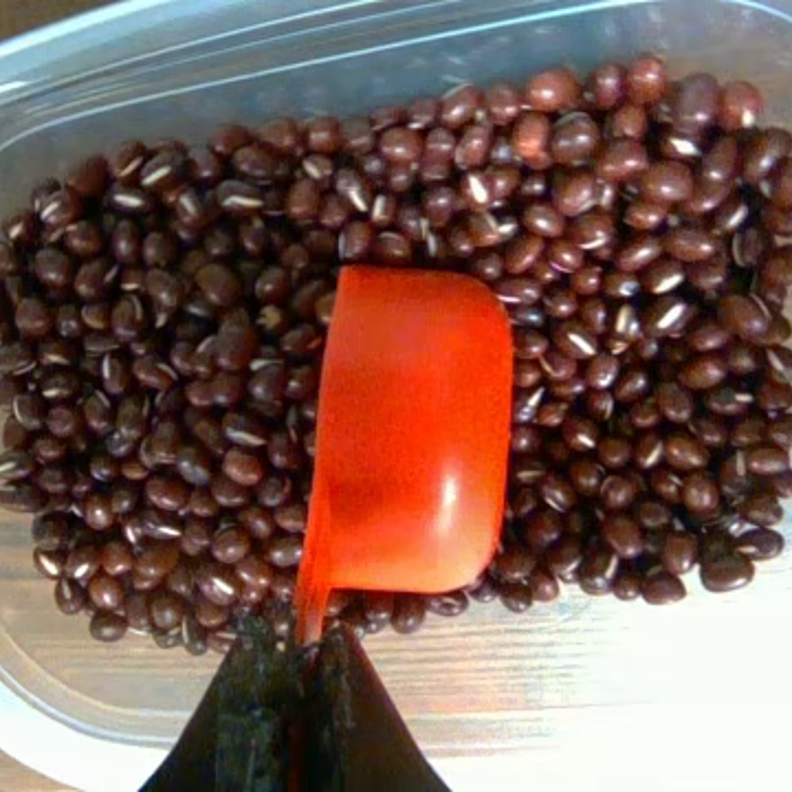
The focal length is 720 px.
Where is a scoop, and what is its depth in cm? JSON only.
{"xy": [414, 375], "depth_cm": 10.6}
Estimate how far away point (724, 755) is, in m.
0.166
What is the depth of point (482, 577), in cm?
13.2
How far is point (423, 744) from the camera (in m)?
0.181
